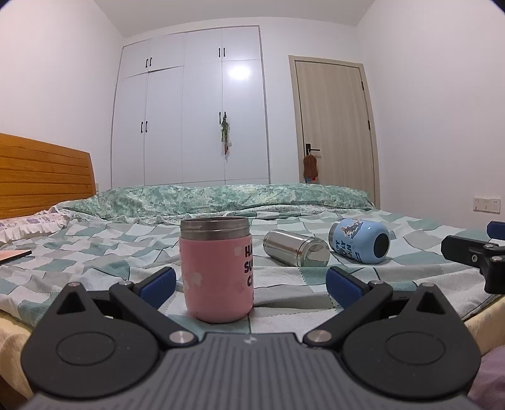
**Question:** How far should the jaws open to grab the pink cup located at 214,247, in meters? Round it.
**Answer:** 0.07 m.

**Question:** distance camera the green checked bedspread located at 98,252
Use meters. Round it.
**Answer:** 0.52 m.

